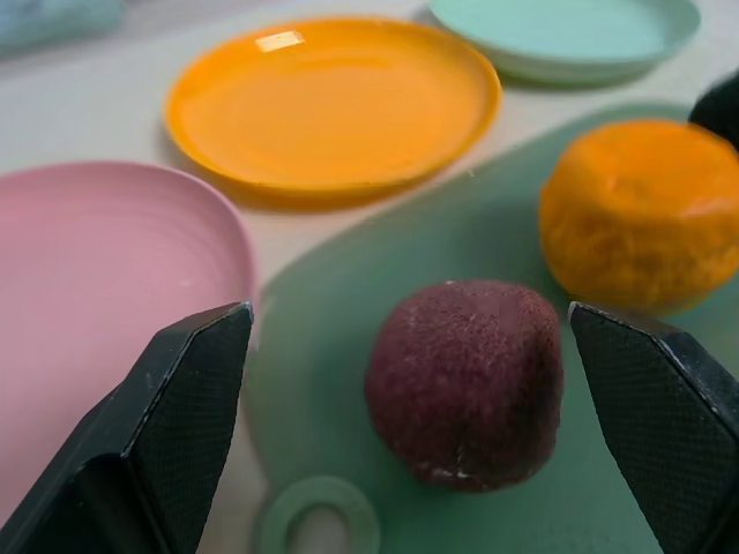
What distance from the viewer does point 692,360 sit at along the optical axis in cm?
6.7

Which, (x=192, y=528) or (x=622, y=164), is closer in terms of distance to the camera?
(x=192, y=528)

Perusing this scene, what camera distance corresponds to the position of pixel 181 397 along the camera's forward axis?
0.068m

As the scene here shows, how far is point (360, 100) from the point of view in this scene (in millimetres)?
296

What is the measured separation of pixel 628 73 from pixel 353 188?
207mm

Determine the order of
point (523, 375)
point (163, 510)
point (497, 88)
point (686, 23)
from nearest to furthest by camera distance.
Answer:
point (163, 510)
point (523, 375)
point (497, 88)
point (686, 23)

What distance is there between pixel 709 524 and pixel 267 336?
14.7 cm

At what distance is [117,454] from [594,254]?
0.483 ft

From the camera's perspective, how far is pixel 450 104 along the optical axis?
0.932ft

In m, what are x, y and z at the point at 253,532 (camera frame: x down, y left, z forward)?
(0.076, 0.035, 0.135)

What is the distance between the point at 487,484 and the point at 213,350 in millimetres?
73

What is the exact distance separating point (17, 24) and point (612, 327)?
0.523 m

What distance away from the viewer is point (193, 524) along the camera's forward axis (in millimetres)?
69

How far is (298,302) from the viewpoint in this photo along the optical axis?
0.190 meters

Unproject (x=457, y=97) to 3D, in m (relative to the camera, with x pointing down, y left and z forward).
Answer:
(-0.115, -0.056, 0.286)

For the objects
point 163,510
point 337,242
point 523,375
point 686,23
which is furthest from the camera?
point 686,23

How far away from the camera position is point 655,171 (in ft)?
0.480

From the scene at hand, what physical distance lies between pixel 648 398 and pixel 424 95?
26.4 centimetres

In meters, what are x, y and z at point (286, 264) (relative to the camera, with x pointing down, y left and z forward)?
(-0.006, 0.037, 0.206)

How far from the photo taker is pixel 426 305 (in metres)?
0.124

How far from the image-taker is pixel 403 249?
208 millimetres

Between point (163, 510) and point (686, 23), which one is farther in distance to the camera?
point (686, 23)

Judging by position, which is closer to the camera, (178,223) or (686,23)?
(178,223)
